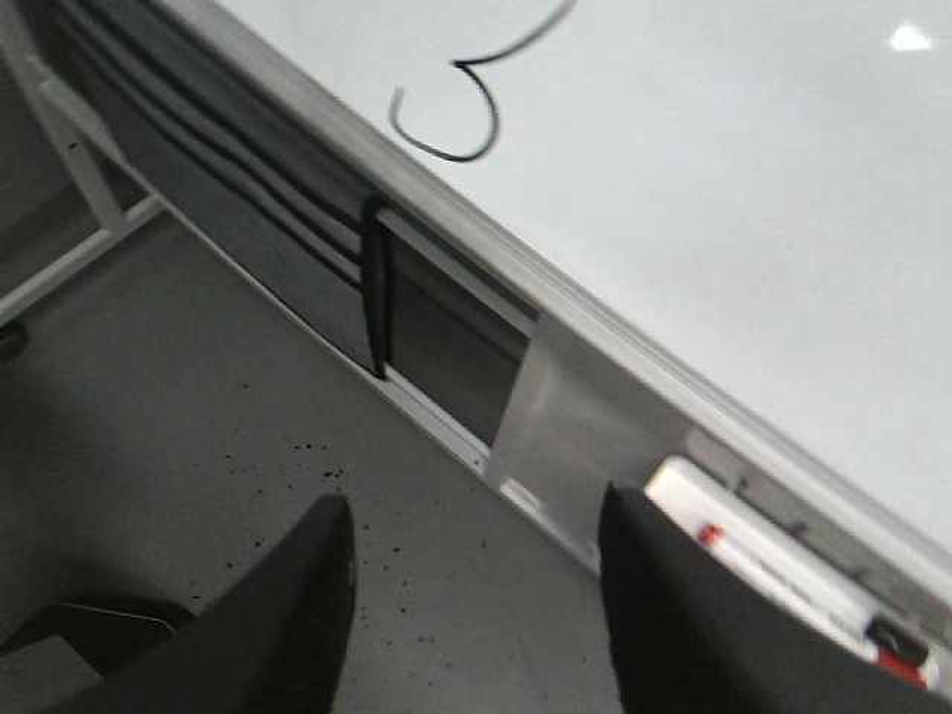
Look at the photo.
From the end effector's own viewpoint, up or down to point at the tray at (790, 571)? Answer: down
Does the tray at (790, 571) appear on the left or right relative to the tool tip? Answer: right
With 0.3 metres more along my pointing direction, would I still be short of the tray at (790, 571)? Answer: no
